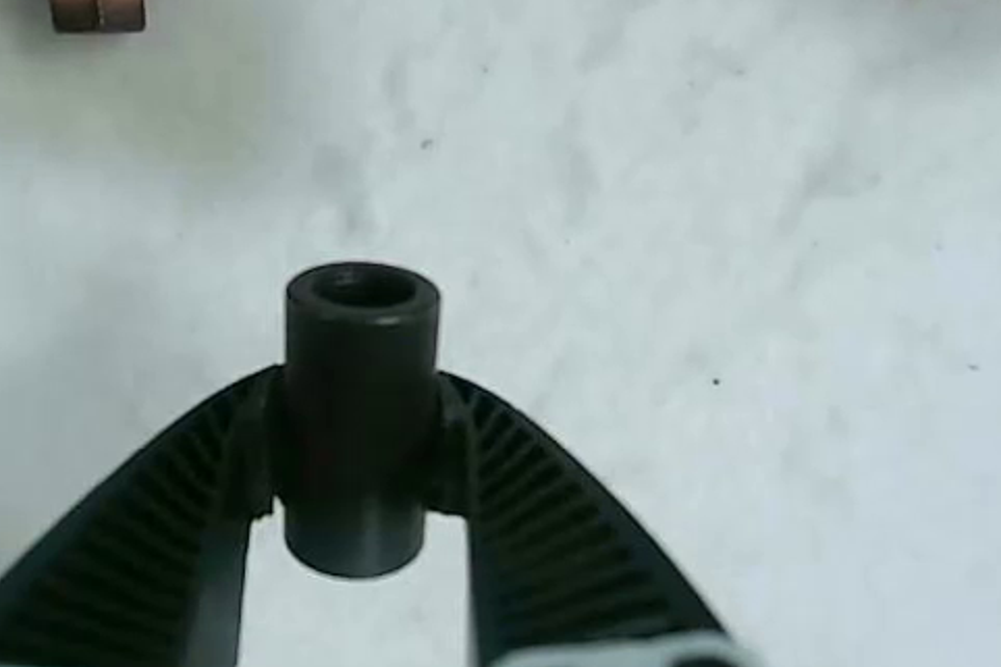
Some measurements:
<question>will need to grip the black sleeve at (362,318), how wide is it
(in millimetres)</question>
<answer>about 20 millimetres</answer>
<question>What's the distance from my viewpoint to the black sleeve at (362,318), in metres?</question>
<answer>about 0.112 metres</answer>
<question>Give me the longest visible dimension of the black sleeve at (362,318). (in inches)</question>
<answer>about 1.6 inches</answer>
